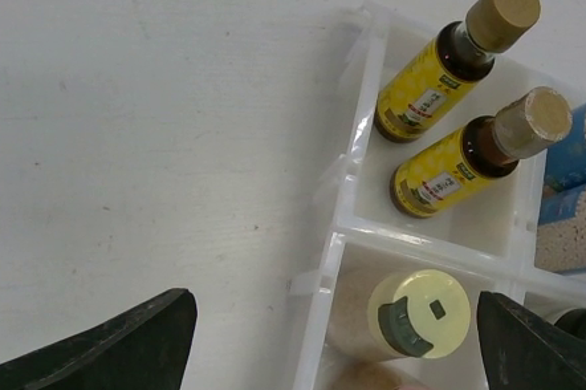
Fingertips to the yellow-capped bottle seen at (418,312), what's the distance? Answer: About 12.6 centimetres from the yellow-capped bottle seen at (418,312).
